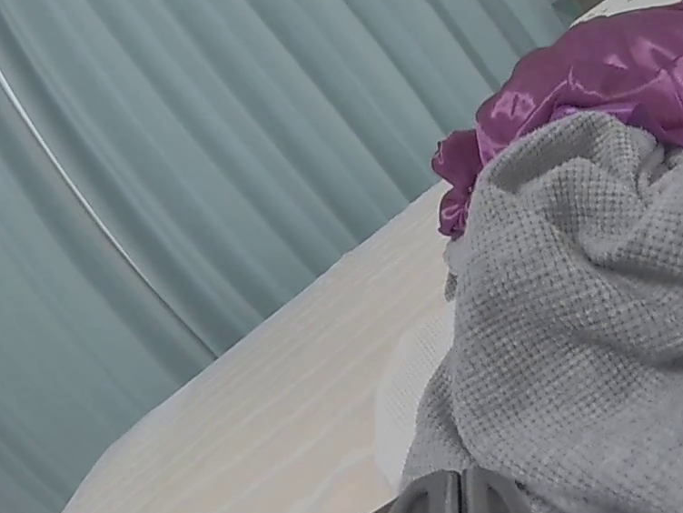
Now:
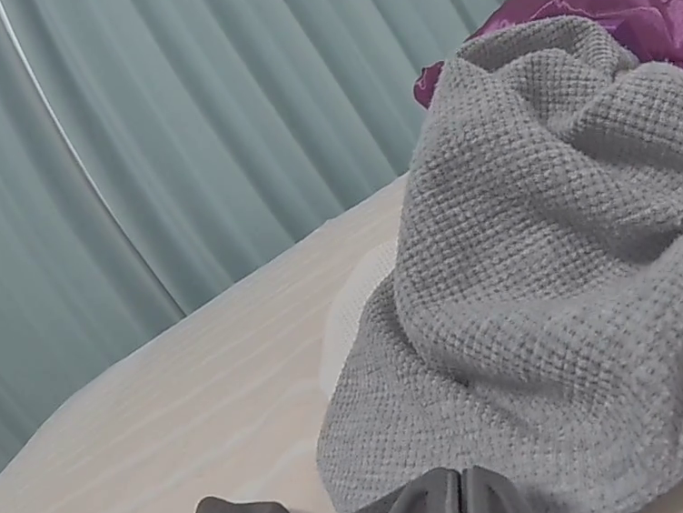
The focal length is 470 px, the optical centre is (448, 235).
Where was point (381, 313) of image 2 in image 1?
[438, 417]
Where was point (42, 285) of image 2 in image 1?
[66, 339]
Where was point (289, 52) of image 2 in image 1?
[287, 87]
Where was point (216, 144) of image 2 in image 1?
[225, 185]
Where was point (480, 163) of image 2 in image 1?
[524, 301]
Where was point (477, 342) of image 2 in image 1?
[538, 471]
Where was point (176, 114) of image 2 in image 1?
[182, 159]
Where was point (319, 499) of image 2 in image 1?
out of view
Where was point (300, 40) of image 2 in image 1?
[297, 74]
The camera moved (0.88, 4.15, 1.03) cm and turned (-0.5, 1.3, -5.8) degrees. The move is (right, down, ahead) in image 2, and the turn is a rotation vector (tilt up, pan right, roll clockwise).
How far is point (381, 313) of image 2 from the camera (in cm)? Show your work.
Same point in image 1: (438, 417)
Lens distortion: too large to triangulate
Depth by eye ~ 15.6 cm
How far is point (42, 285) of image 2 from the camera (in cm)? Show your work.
Same point in image 1: (66, 339)
Lens distortion: too large to triangulate
Depth by eye ~ 123.6 cm
